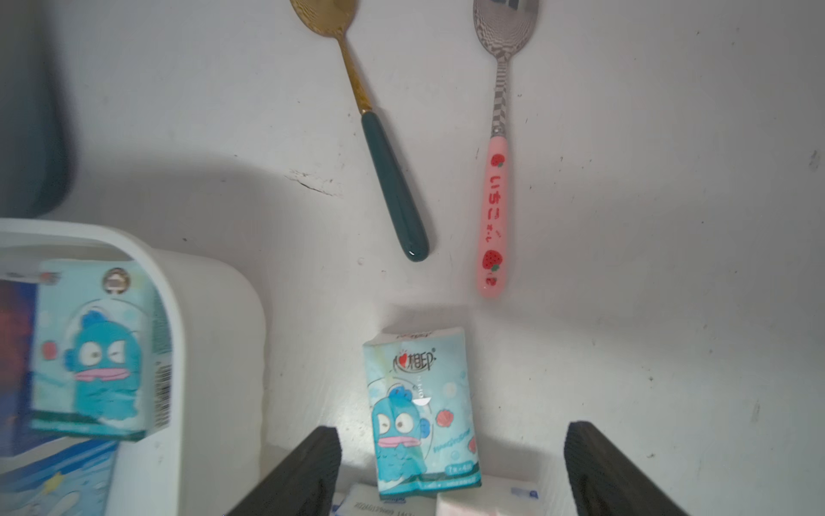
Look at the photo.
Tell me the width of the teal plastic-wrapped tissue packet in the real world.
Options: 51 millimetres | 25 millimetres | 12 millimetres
51 millimetres
